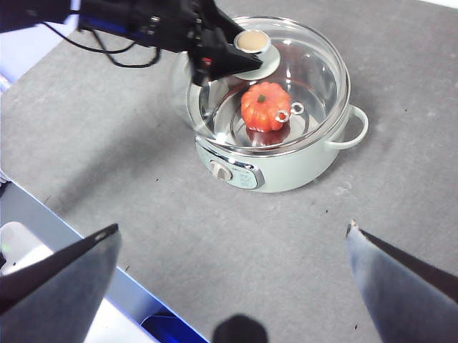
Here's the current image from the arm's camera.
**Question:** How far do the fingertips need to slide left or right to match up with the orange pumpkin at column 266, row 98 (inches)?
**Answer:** Right by 2 in.

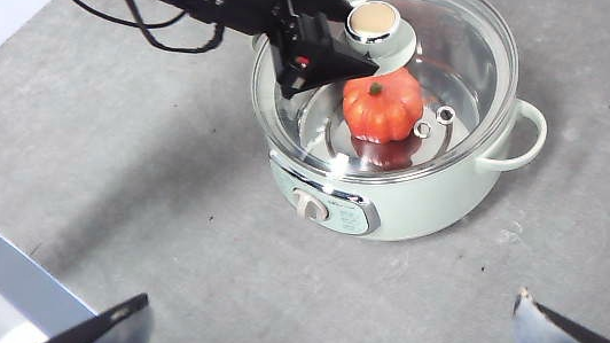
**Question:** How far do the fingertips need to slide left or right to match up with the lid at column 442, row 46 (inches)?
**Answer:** Right by 4 in.

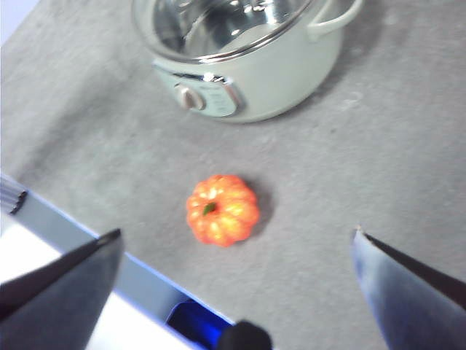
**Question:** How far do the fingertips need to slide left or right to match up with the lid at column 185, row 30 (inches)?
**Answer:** Left by 3 in.

